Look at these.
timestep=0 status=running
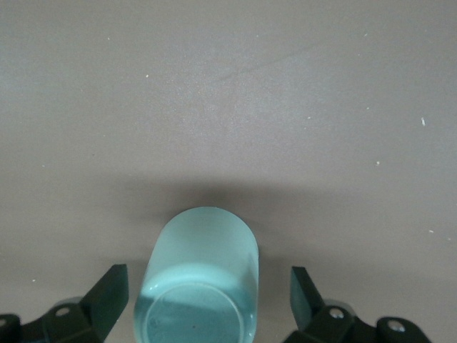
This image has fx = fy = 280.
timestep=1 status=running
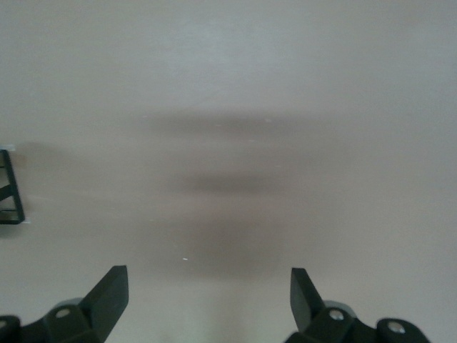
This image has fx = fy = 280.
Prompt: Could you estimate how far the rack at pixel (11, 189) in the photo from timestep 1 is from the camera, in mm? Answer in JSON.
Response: {"answer_mm": 459}

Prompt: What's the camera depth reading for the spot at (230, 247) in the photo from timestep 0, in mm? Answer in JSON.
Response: {"answer_mm": 152}

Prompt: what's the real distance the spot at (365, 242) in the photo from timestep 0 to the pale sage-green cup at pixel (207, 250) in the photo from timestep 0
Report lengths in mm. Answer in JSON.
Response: {"answer_mm": 127}

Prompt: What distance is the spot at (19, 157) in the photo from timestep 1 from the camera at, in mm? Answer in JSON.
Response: {"answer_mm": 455}

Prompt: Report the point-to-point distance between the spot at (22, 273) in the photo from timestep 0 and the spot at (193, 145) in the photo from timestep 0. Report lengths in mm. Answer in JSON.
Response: {"answer_mm": 164}

